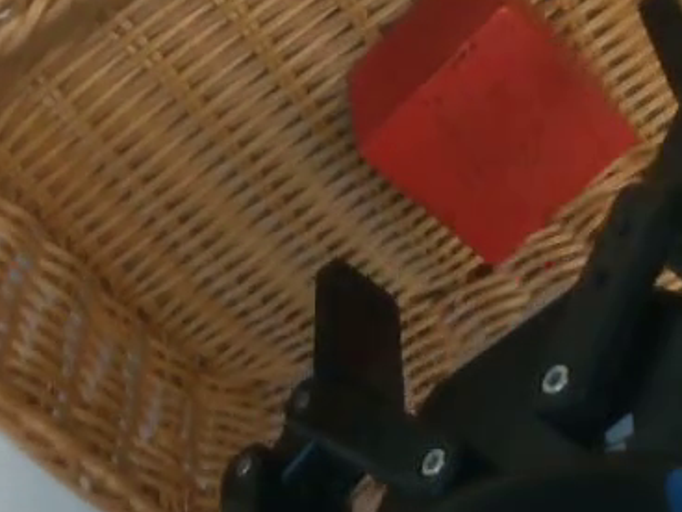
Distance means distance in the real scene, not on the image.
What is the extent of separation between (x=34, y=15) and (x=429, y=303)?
15.2 cm

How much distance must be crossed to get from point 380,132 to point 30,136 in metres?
0.112

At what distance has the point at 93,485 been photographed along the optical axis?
13.10 inches

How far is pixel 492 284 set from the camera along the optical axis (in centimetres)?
34.9

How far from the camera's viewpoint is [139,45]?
31.7 centimetres

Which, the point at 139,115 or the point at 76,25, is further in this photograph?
the point at 139,115

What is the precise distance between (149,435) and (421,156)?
132 millimetres

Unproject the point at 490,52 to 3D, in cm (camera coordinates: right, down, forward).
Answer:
(3.5, -4.7, 26.6)

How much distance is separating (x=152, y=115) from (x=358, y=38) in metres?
0.063

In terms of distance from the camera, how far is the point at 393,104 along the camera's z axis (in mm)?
277

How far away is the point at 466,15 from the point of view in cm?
27.4

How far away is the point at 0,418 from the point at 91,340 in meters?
0.039

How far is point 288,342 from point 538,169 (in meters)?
0.119

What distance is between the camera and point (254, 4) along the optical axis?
1.022 feet

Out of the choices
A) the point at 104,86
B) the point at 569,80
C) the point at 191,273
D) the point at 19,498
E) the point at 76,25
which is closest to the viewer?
the point at 569,80

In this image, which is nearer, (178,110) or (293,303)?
(178,110)

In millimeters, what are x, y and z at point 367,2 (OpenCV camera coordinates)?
(7, -69, 312)

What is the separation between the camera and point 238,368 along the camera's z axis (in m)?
0.372

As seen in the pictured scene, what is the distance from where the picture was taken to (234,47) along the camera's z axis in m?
0.318

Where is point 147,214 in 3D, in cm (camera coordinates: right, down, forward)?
(-5.8, -1.2, 34.2)

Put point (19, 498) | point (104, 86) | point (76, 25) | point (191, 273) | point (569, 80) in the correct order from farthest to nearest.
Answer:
1. point (19, 498)
2. point (191, 273)
3. point (104, 86)
4. point (76, 25)
5. point (569, 80)

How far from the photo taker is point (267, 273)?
0.354 m
